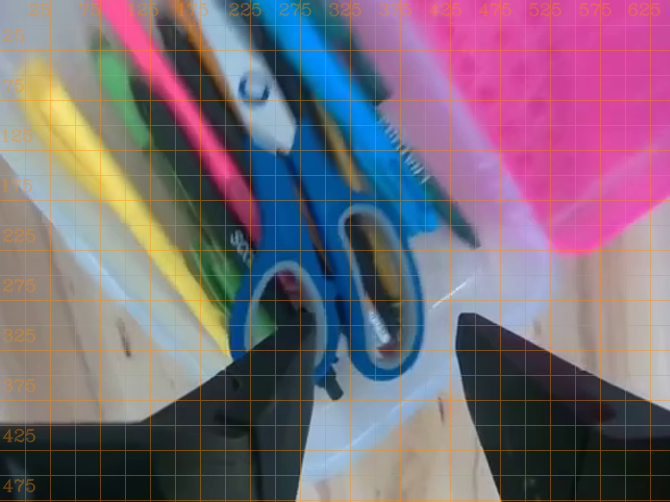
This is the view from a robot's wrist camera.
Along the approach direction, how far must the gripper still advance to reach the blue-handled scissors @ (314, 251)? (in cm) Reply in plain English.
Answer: 5.8 cm ahead.
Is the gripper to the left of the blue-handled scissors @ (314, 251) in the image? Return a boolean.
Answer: False
